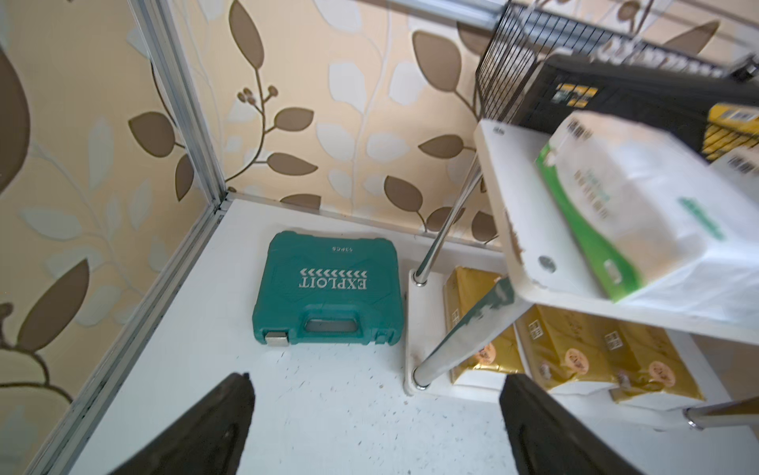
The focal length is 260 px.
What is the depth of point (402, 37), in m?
0.39
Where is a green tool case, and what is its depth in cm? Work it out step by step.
Pixel: (330, 282)
Edges: (260, 287), (399, 288)
Span in the image = √((399 - 260)² + (288 - 287)²) = 139 px
Actual span ≈ 23.7 cm
Distance = focal length · actual span / span in the image = 260 · 23.7 / 139 = 44.3 cm
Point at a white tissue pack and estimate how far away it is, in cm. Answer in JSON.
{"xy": [665, 226], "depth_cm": 13.8}
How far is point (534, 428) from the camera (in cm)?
7.8
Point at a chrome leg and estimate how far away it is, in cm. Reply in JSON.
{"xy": [502, 307], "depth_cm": 20.9}
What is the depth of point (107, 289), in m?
0.41
